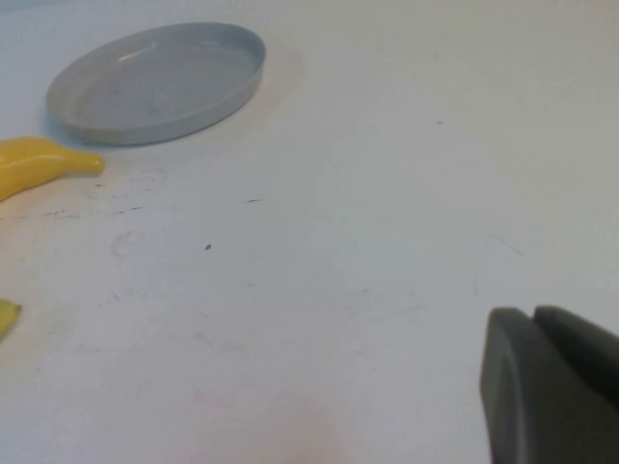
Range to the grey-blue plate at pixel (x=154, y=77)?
20.0in

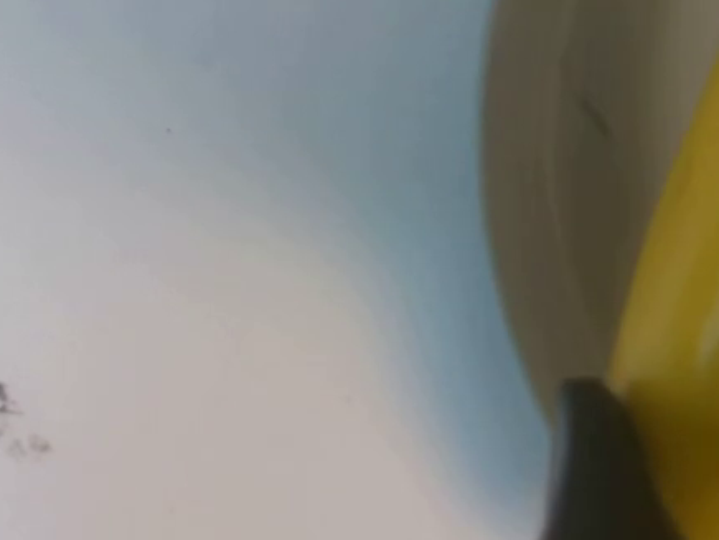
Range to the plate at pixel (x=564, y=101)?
6.4in

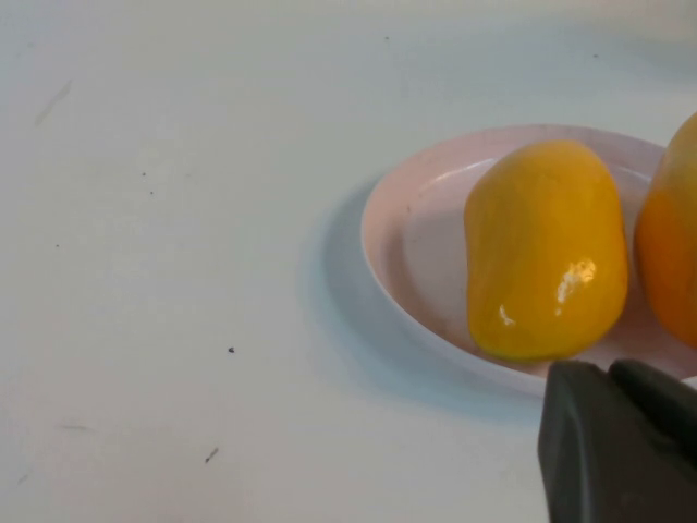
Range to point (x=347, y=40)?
20.8in

